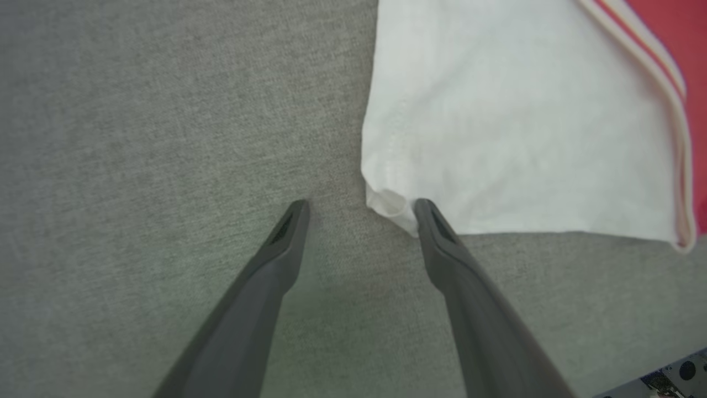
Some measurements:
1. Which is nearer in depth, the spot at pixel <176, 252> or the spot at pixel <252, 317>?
the spot at pixel <252, 317>
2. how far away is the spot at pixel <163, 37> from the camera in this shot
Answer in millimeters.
99 millimeters
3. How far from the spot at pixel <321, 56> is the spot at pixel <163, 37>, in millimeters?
60 millimeters
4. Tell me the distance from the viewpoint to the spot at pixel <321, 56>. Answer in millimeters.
99 millimeters
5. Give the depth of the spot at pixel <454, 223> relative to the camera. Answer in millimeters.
105 millimeters
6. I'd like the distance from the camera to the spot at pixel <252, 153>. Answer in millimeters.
100 millimeters
